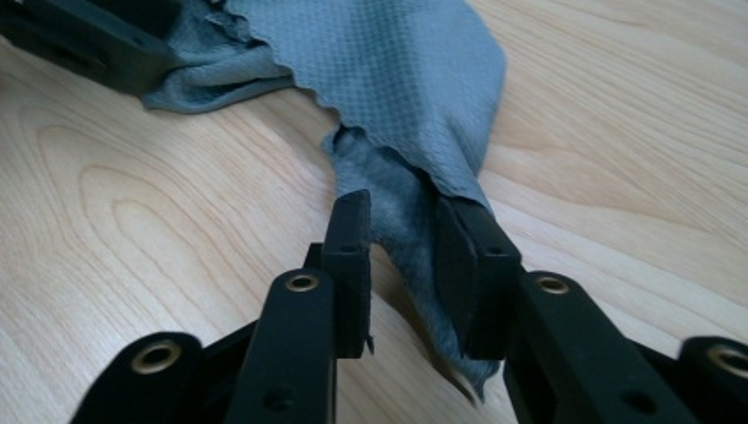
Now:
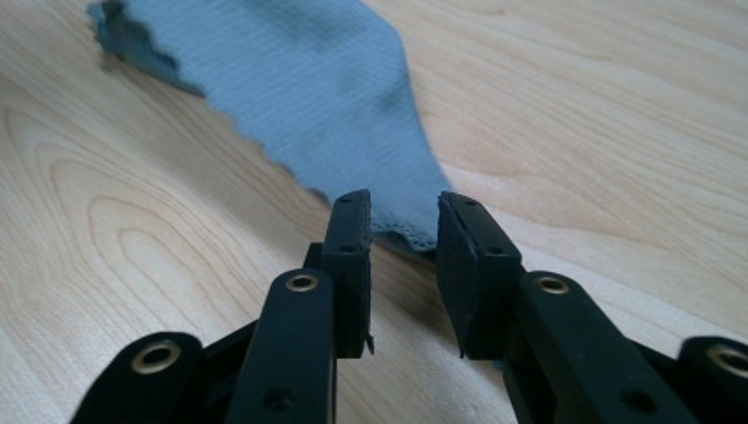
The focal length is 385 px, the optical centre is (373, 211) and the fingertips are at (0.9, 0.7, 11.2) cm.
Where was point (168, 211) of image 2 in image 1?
[166, 181]
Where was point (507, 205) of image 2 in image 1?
[533, 181]
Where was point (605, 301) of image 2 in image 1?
[639, 285]
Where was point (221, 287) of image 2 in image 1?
[225, 264]
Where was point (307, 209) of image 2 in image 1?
[317, 182]
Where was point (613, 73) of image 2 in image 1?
[646, 40]
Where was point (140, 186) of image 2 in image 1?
[135, 154]
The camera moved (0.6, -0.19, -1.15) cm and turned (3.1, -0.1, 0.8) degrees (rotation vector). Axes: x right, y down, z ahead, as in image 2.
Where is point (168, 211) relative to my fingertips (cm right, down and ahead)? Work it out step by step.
Same point in image 1: (166, 181)
Lens distortion: small
Corrected for the turn = (166, 181) rotated by (-3.1, 0.1, -0.8) degrees = (167, 205)
Parallax in y = 205 - 211 = -6 px, too small to triangulate
Estimated depth ≈ 15.2 cm
Right of the camera = (x - centre x) * depth / focal length = (168 - 373) * 15.2 / 385 = -8.1 cm
Down from the camera = (y - centre y) * depth / focal length = (211 - 211) * 15.2 / 385 = 0.0 cm
From the fingertips = (right, down, depth) - fingertips = (-8.1, 0.0, 15.2) - (0.9, 0.7, 11.2) = (-9.0, -0.7, 4.0) cm
Would closing now pinch that exact spot? no
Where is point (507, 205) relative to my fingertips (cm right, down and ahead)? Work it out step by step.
Same point in image 1: (533, 181)
Lens distortion: small
Corrected for the turn = (533, 181) rotated by (-3.1, 0.1, -0.8) degrees = (533, 200)
Parallax in x = 533 - 507 = 26 px
Pixels from centre = 533 - 373 = 160 px
Depth = (focal length * move right - pixels from centre * move ahead) / parallax = (385 * 0.6 - 160 * (-1.15)) / 26 = (231 - (-184)) / 26 = 415 / 26 = 16.0 cm
Right of the camera = (x - centre x) * depth / focal length = (507 - 373) * 16.0 / 385 = 5.6 cm
Down from the camera = (y - centre y) * depth / focal length = (205 - 211) * 16.0 / 385 = -0.2 cm
From the fingertips = (right, down, depth) - fingertips = (5.6, -0.2, 16.0) - (0.9, 0.7, 11.2) = (4.7, -0.9, 4.8) cm
Would closing now pinch that exact spot? no
